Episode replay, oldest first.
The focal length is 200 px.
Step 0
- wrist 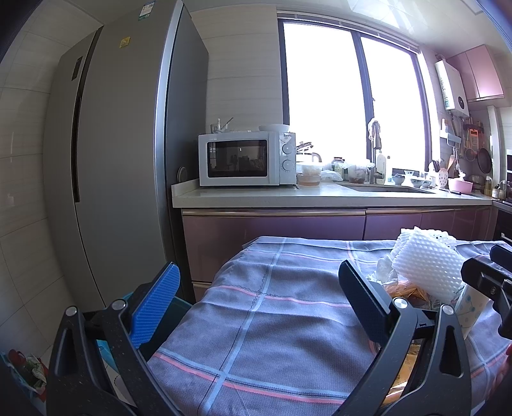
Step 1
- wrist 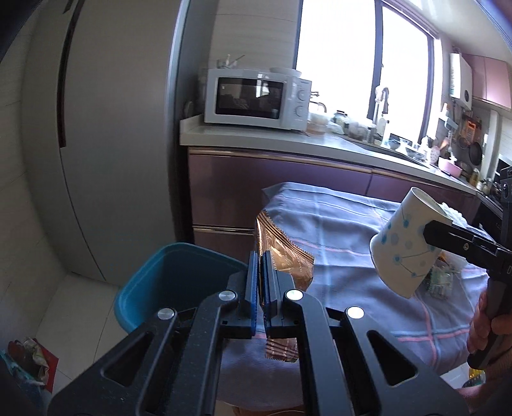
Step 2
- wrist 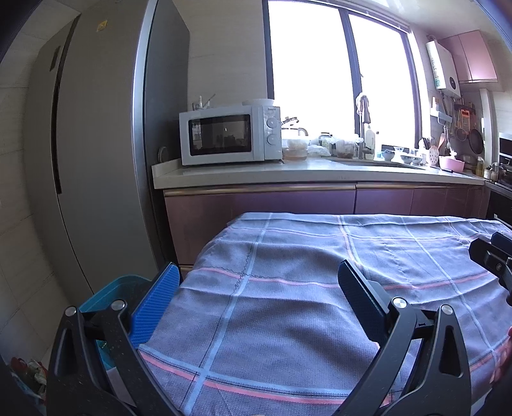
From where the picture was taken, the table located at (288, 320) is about nineteen centimetres away.
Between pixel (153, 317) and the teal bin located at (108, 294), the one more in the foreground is pixel (153, 317).
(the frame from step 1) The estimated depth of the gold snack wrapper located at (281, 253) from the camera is fourteen centimetres.
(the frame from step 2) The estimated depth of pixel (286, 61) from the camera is one hundred ten centimetres.
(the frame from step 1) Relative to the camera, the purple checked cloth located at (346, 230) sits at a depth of thirty-four centimetres.
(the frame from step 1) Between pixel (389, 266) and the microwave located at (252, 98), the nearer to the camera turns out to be pixel (389, 266).
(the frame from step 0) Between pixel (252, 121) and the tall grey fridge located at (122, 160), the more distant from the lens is pixel (252, 121).
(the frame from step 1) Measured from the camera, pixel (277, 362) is fourteen centimetres away.
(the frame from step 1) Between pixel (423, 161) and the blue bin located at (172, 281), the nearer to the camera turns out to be the blue bin located at (172, 281).
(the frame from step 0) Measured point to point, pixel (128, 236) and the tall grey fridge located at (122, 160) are twenty-nine centimetres apart.
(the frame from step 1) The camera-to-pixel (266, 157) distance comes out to sixty-six centimetres.
